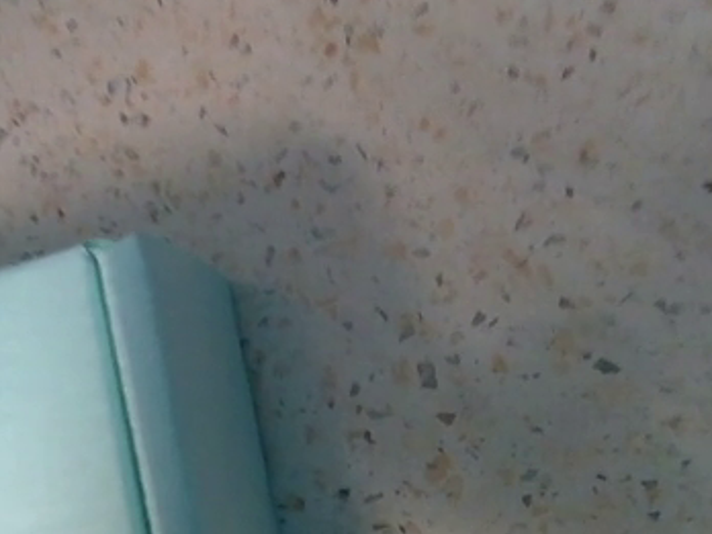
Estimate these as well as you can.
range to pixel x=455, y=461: 135 mm
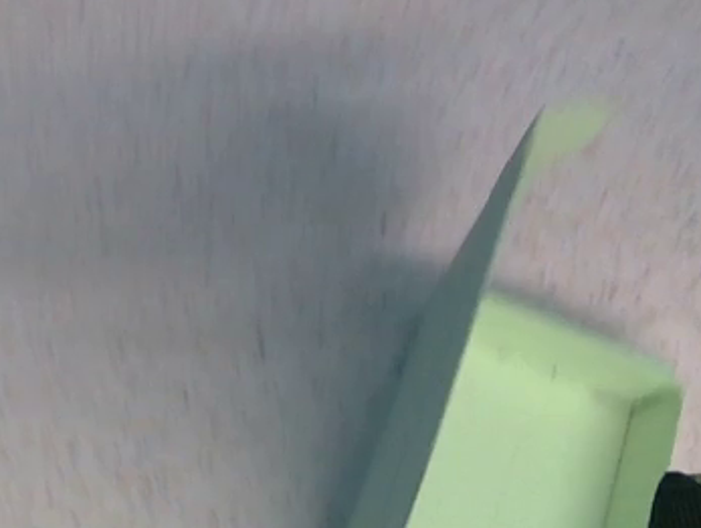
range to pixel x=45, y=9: 417 mm
